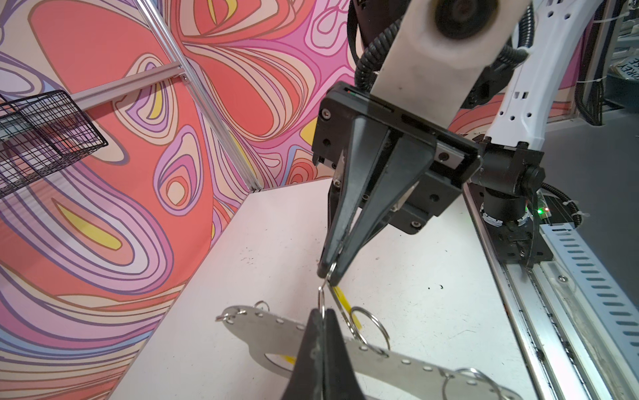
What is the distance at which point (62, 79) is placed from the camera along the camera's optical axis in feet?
1.58

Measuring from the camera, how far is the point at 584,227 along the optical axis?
14.34 inches

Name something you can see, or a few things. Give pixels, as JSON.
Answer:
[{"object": "yellow tag", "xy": [343, 300]}]

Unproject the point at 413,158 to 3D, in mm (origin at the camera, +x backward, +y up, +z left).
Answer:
(-118, 19, -48)

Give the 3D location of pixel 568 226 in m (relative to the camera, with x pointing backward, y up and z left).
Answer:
(-0.371, -0.048, -0.411)

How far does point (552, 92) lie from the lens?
0.30 meters

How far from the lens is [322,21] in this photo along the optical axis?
568 mm

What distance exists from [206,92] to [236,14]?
26.5 centimetres

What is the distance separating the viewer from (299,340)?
0.11m

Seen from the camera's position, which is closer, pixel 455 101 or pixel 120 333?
pixel 455 101

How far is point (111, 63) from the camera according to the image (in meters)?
0.57

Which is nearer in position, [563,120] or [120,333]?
[120,333]

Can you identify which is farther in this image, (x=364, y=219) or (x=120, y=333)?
(x=120, y=333)

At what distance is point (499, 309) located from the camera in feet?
1.06

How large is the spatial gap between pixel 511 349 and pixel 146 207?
791mm

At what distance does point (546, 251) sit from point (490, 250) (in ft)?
0.23

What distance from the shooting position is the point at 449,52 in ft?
0.29
